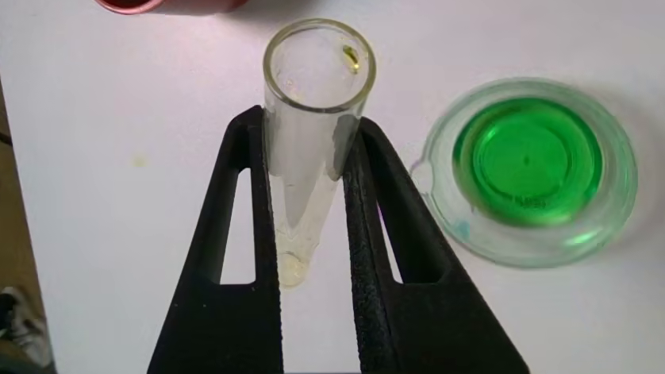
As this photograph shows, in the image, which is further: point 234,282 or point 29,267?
point 29,267

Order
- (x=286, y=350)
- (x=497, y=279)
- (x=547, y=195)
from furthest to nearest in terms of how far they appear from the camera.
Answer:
(x=286, y=350)
(x=497, y=279)
(x=547, y=195)

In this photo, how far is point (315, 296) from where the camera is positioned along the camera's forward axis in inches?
13.89

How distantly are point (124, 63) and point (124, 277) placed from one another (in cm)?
17.9

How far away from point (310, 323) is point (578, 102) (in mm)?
213

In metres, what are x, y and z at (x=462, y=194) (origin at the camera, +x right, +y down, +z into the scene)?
(0.071, 0.004, 0.301)

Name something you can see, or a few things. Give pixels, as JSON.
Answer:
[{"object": "nearly emptied test tube", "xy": [314, 124]}]

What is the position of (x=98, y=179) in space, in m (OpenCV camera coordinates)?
(-0.195, -0.006, 0.406)

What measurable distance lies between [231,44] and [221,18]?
1.9 centimetres

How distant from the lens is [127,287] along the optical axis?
1.377 ft

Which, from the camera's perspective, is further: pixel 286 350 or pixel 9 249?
pixel 9 249

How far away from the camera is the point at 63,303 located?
1.502 feet

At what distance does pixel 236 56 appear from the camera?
333 millimetres

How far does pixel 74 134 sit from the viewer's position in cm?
40.5

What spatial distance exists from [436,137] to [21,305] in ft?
6.317

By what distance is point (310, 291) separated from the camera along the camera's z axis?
1.160 feet

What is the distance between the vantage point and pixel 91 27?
0.372 m

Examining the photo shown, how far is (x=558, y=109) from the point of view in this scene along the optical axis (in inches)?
10.75
